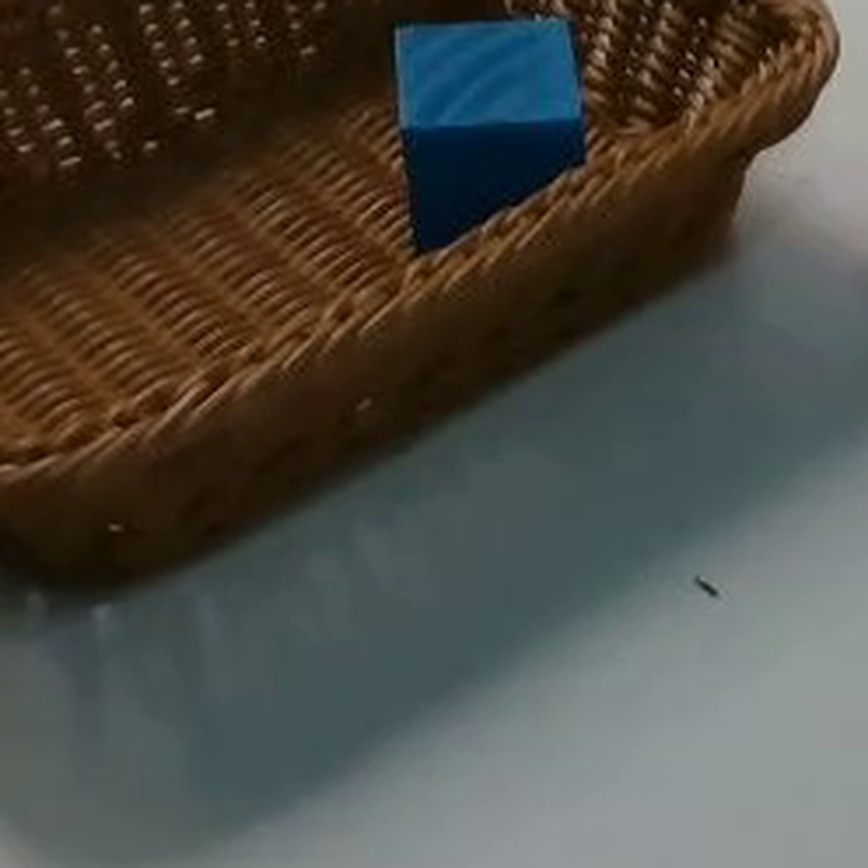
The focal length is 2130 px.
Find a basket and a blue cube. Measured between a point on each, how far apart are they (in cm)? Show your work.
Basket: at (404, 288), depth ≈ 52.8 cm
Blue cube: at (488, 131), depth ≈ 57.6 cm
Offset in the image plane ≈ 5.5 cm
Depth offset = 57.6 − 52.8 = 4.8 cm
Distance = √(offset in the image plane² + depth offset²) = √(5.5² + 4.8²) = 7.3 cm
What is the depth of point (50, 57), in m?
0.627
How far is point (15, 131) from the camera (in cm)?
62.8
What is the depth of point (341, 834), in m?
0.494
